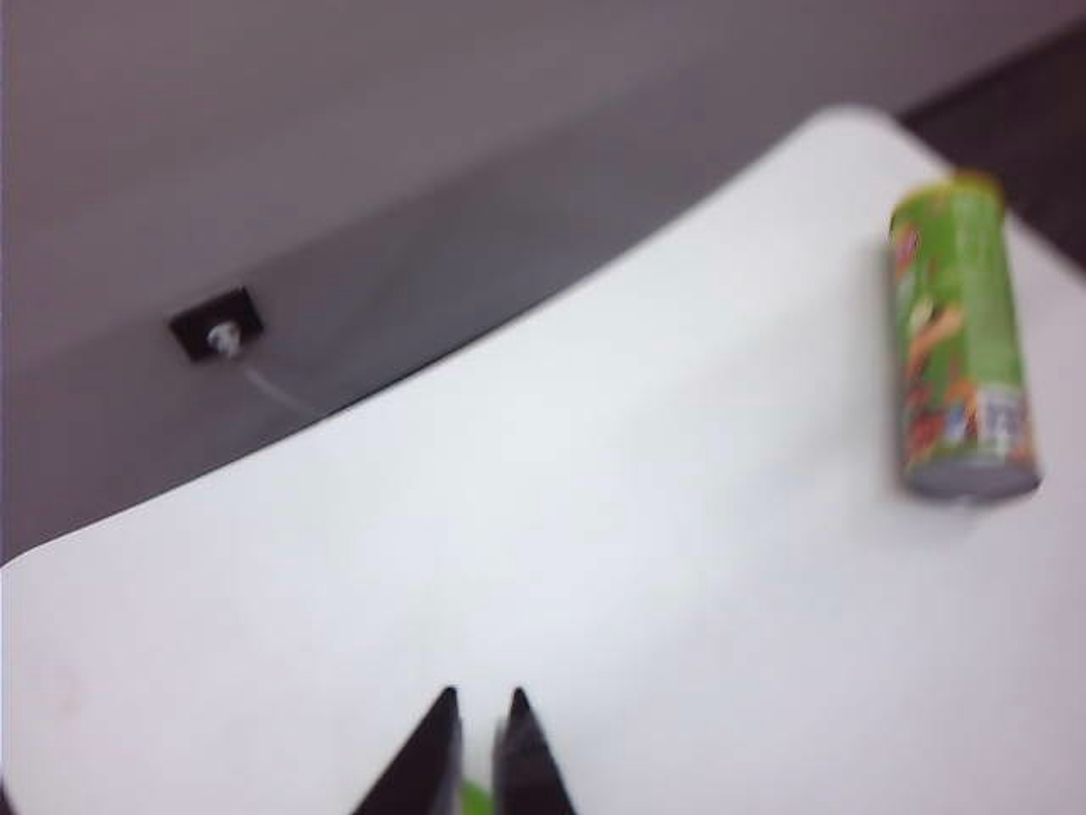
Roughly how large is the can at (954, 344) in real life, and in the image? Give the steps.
Actual span: about 20.6 cm
Opposite edges: (933, 184), (974, 497)
Apparent span = sqrt((974 - 933)^2 + (497 - 184)^2) = 316 px
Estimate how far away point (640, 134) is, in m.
1.022
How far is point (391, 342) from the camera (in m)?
1.050
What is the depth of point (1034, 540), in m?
0.458
